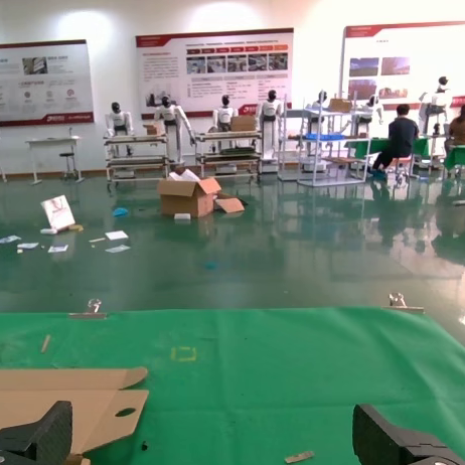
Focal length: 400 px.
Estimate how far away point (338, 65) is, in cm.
676.6
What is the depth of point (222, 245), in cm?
379.3
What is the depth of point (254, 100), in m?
6.979
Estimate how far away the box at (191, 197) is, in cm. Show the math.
Real span ≈ 58.7 cm
Opposite edges: (160, 198), (213, 197)
Apparent span = √((213 - 160)² + (198 - 197)²) = 53 px
Distance = focal length × real span / apparent span = 400 × 58.7 / 53 = 443.0 cm
